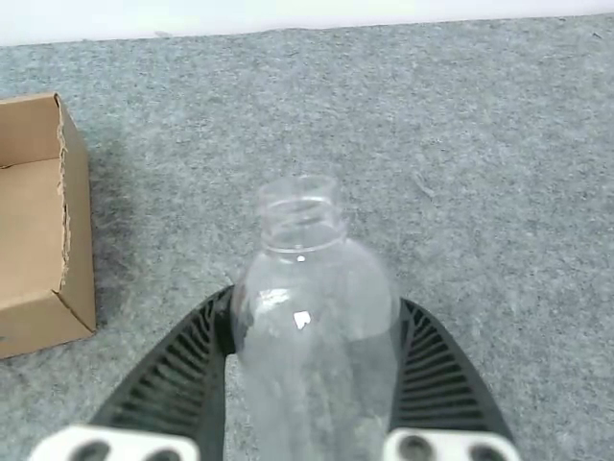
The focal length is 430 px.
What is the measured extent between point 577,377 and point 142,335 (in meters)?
0.241

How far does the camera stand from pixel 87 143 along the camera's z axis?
347 millimetres

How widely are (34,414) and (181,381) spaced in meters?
0.190

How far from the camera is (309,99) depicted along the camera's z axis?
370 millimetres

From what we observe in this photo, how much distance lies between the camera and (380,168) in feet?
1.060

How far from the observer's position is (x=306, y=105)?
365 mm

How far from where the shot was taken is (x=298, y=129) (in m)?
0.345

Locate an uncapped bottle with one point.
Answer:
(302, 231)

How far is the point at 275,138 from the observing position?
33.9cm

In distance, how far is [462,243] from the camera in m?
0.284

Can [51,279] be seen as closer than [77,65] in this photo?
Yes

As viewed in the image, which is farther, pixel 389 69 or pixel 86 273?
pixel 389 69

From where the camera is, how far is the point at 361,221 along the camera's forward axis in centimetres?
29.0

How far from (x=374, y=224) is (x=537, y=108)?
0.622 feet

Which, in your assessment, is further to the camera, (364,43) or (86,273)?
(364,43)

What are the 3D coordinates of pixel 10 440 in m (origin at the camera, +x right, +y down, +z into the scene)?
(-0.156, 0.106, 0.219)

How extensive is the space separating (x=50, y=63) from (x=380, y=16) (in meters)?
0.333

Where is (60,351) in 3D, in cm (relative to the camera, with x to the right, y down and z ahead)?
(-14.3, 6.7, 24.4)
